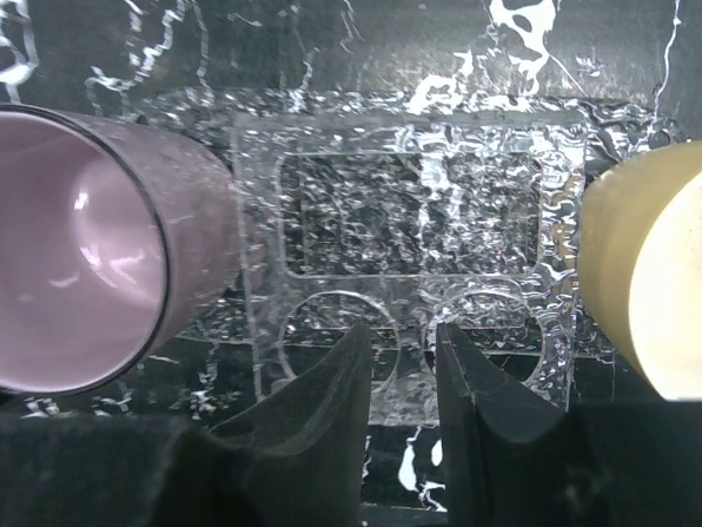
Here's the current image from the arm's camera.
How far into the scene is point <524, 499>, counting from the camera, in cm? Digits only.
5.9
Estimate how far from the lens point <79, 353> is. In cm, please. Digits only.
18.8
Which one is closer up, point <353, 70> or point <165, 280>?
point <165, 280>
